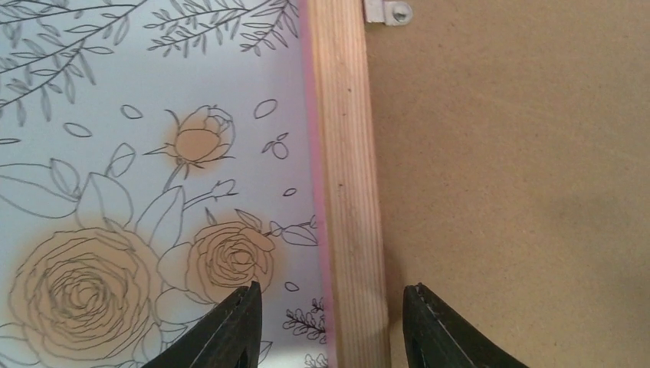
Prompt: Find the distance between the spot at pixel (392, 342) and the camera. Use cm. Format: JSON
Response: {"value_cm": 10.3}

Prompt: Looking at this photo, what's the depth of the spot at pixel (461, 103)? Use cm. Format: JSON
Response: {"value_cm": 10.6}

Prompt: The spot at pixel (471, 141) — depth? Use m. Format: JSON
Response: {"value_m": 0.107}

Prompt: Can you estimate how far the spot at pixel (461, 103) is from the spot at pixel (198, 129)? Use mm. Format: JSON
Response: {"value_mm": 83}

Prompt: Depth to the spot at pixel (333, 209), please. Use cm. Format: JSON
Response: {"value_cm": 9.4}

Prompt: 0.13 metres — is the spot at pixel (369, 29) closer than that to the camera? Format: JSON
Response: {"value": true}

